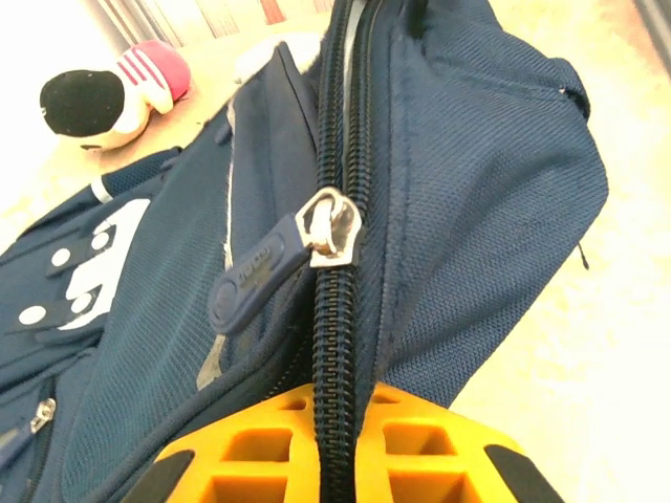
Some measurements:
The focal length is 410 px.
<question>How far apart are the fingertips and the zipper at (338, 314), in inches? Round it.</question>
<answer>Close to 1 inch.</answer>
